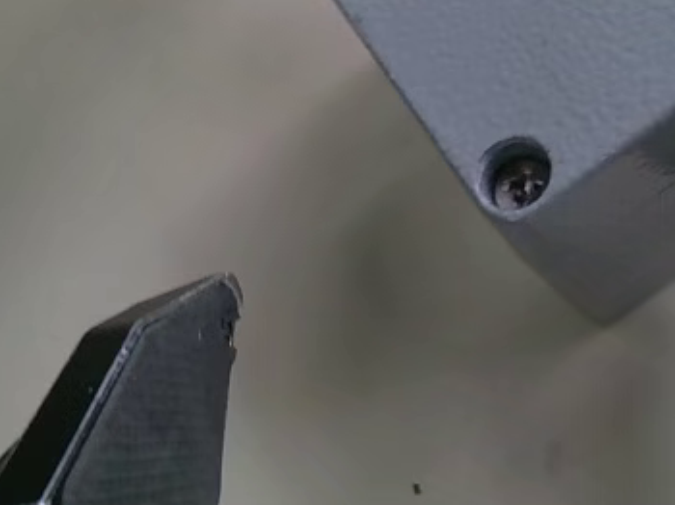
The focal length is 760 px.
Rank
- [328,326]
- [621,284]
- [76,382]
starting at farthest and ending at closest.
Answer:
[328,326]
[621,284]
[76,382]

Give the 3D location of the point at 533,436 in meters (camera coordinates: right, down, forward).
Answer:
(0.030, 0.028, 0.114)

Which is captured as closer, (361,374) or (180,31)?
(361,374)

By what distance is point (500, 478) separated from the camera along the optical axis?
4.50 inches

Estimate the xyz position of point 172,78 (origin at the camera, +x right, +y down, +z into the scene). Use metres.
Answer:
(-0.036, -0.039, 0.171)

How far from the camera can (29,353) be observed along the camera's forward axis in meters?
0.164

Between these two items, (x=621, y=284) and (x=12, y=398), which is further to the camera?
(x=12, y=398)

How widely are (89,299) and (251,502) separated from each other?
0.058m

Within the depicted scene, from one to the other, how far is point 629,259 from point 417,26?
4.0 cm

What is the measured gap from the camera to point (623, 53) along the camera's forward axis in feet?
0.231

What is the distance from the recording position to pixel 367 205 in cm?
13.8

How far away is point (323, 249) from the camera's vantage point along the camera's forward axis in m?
0.139

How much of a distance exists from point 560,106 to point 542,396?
0.058 metres

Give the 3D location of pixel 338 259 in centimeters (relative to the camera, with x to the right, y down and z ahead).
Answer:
(0.0, 0.1, 13.7)

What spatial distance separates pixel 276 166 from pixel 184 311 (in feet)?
0.211

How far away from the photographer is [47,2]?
0.647 feet

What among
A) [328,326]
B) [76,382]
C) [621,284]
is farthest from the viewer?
[328,326]

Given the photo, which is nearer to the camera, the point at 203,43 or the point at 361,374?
the point at 361,374

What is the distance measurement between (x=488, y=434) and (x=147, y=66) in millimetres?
113

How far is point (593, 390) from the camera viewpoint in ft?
0.369

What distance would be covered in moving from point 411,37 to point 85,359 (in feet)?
0.156

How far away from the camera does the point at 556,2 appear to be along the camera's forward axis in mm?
76

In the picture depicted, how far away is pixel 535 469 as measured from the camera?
113 millimetres
